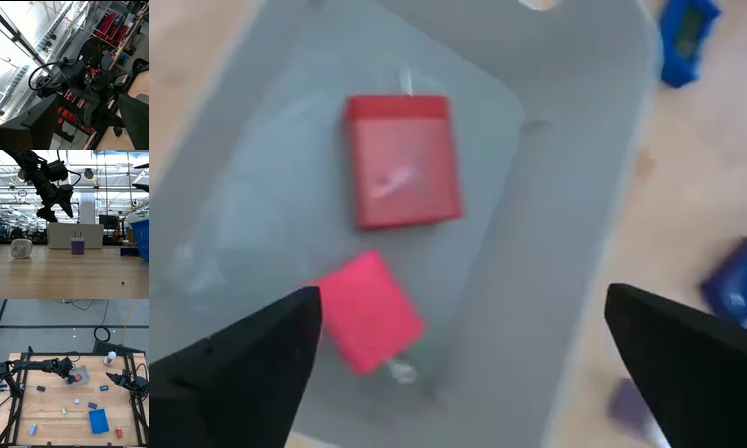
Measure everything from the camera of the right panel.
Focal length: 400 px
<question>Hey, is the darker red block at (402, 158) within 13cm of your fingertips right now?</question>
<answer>yes</answer>
